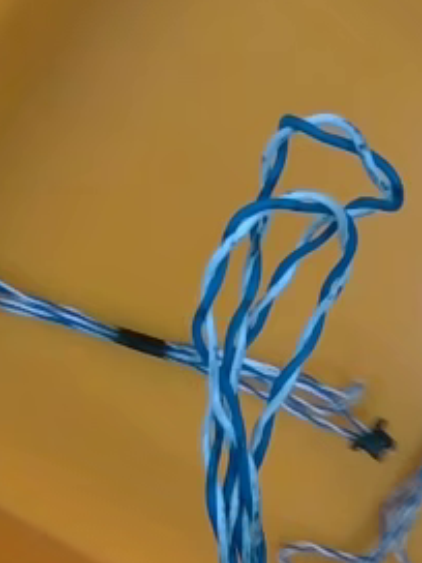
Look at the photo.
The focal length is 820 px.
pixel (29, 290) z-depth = 10.1 inches
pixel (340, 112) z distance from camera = 9.9 inches
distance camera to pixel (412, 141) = 10.0 inches
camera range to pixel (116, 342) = 10.2 inches
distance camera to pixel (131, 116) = 9.8 inches
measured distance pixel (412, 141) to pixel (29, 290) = 5.0 inches
